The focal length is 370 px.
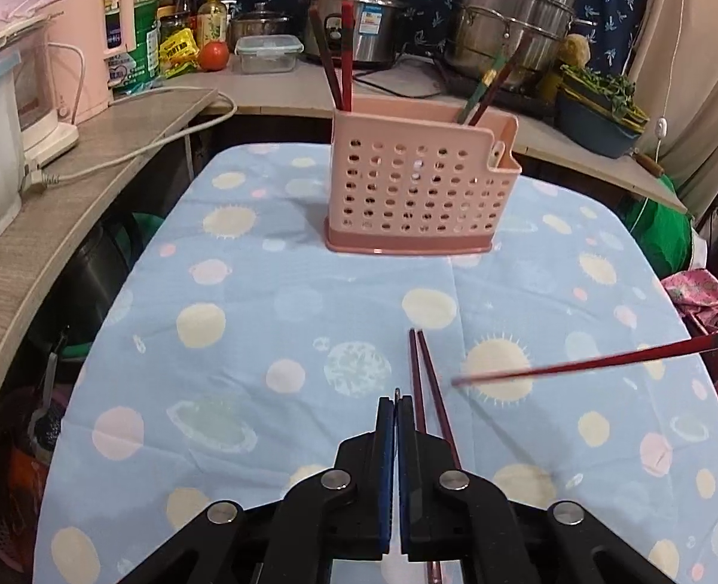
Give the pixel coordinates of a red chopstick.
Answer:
[586,364]

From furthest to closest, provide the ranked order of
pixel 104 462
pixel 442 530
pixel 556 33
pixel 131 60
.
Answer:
pixel 556 33 > pixel 131 60 > pixel 104 462 > pixel 442 530

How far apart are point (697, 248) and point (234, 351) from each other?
130.0 centimetres

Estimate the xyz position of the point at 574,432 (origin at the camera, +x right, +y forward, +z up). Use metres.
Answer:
(0.177, 0.251, -0.116)

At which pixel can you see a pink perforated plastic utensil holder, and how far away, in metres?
[419, 186], 0.323 metres

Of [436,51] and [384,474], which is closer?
[384,474]

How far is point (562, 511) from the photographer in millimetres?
57

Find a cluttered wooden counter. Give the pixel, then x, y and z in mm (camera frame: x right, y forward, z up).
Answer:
(275,82), at (-178, 653, 428)

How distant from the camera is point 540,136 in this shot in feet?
2.141

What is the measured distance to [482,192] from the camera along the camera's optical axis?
1.111 ft

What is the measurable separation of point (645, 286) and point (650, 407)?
0.701 feet

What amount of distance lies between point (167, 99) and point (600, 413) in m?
0.732

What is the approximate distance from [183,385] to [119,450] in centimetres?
7.5

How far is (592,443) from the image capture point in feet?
0.797

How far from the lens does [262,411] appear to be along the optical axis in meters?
0.250

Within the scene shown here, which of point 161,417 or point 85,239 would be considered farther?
point 85,239

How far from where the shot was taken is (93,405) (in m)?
0.229

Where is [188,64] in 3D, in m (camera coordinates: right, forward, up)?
(-0.417, 0.684, 0.540)

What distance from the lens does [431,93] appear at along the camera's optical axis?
716 millimetres

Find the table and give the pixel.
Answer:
[275, 312]

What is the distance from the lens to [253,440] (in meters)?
0.234
